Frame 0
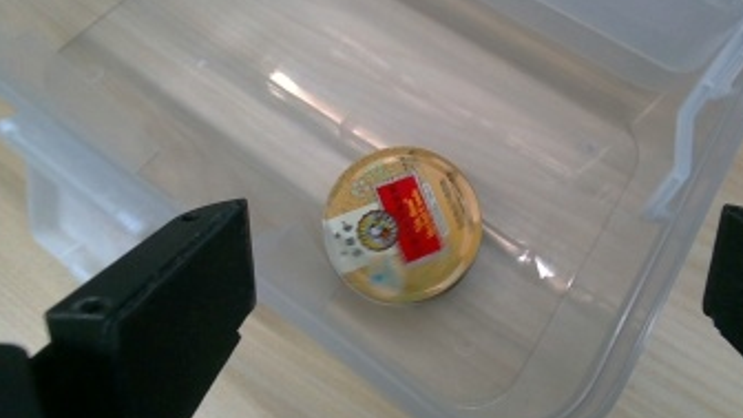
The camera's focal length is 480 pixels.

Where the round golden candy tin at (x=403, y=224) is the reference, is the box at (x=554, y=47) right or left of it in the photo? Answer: Right.
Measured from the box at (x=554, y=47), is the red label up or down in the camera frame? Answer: Down.
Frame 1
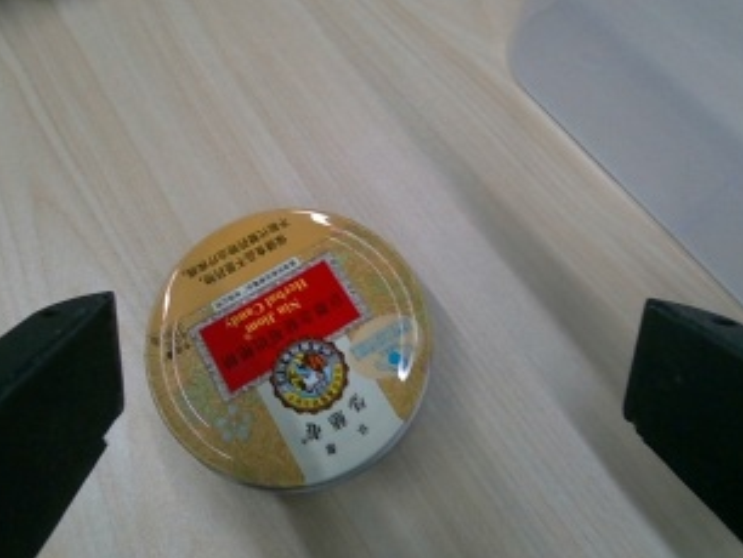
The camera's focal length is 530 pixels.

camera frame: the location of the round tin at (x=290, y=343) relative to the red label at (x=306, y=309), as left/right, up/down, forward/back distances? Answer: Left: 0.4 cm, down: 0.8 cm, back: 0.3 cm.
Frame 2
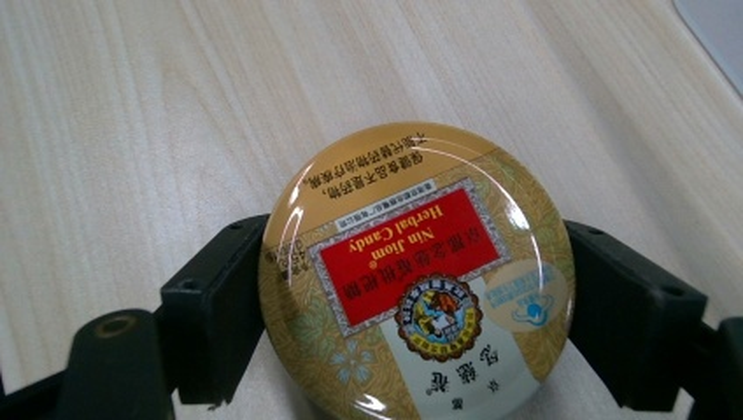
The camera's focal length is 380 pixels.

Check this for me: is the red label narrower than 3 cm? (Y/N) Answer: Y.
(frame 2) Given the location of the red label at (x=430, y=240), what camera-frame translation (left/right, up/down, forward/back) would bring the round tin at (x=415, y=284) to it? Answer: Right: 0.3 cm, up: 0.9 cm, forward: 0.2 cm.
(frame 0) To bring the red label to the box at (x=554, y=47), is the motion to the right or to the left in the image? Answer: Right.
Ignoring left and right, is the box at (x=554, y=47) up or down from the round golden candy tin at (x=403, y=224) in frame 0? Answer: Up.
